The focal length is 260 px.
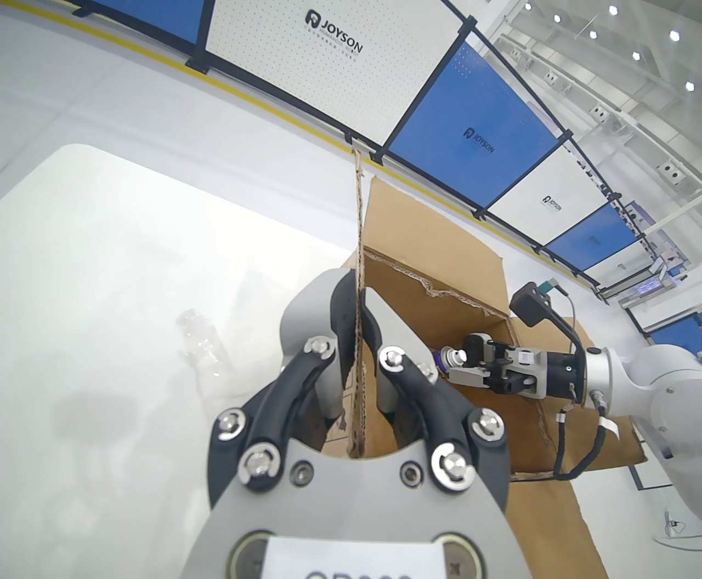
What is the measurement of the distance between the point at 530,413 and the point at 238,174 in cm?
156.3

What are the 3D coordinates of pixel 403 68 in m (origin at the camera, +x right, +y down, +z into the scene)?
(0.329, -1.624, 1.851)

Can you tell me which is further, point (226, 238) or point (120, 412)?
point (226, 238)

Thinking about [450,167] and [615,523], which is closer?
[615,523]

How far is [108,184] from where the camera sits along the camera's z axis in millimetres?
352

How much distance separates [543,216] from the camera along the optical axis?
3.305 metres

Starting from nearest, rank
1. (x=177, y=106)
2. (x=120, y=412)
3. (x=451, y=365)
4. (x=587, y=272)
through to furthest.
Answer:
1. (x=120, y=412)
2. (x=451, y=365)
3. (x=177, y=106)
4. (x=587, y=272)

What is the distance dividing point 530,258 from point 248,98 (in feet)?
11.987

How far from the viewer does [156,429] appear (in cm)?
25.4

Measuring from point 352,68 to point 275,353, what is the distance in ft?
7.315

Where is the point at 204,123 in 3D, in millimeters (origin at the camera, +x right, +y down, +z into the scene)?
(-877, -954, 1440)

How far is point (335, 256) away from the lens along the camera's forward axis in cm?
53.0

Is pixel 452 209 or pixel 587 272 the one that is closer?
pixel 452 209

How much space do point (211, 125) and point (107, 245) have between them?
1.554 metres

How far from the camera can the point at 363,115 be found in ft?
6.903

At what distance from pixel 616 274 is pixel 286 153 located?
19.996 ft

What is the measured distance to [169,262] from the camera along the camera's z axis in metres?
0.346

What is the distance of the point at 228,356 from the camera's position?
327 millimetres

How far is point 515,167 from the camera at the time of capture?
2674 mm

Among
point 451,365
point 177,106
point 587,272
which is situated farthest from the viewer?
point 587,272

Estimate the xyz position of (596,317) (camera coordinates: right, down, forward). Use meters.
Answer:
(3.731, 0.429, 3.922)

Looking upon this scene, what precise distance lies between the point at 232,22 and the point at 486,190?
2682 mm

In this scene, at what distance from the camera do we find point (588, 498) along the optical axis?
5.142 ft
